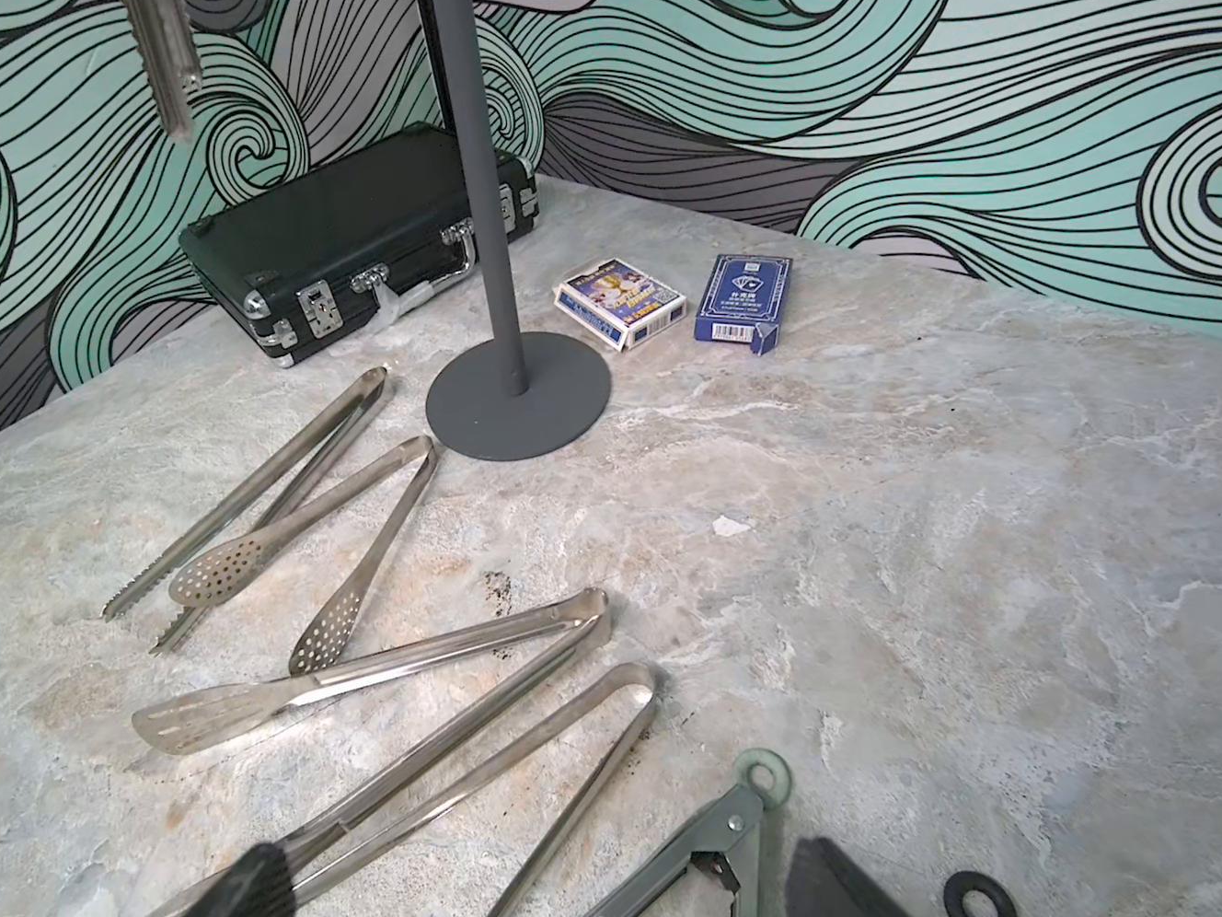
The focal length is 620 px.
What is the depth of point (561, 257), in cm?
61.4
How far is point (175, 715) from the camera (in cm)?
34.8
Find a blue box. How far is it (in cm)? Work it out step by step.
Location: (746, 286)
Opposite edges: (705, 291), (782, 308)
Apparent size = √((782 − 705)² + (308 − 291)²) = 79 px
Physical size ≈ 6.1 cm
Distance from the camera = focal length × physical size / apparent size = 620 × 6.1 / 79 = 47.9 cm
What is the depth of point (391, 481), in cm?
44.6
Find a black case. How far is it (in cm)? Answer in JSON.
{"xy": [286, 256], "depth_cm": 54.3}
